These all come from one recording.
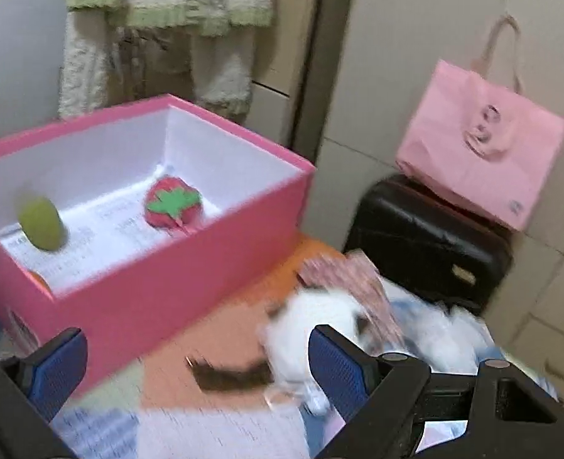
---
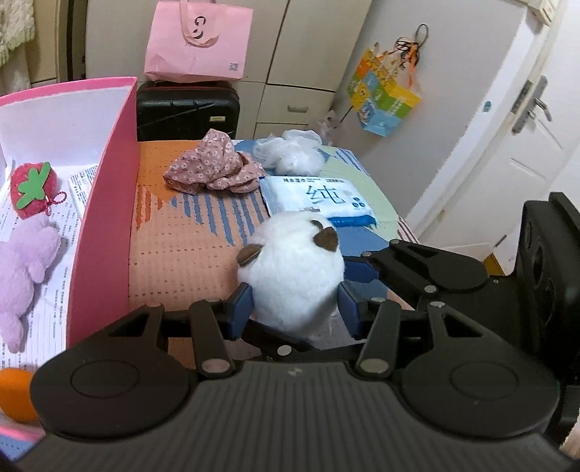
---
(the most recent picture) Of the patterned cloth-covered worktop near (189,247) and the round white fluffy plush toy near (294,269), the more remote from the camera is the patterned cloth-covered worktop.
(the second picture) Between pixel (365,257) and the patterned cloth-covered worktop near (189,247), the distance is 0.153 m.
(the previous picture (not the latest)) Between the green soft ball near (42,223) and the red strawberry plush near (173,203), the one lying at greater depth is the red strawberry plush.
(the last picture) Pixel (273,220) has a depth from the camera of 0.167 m.
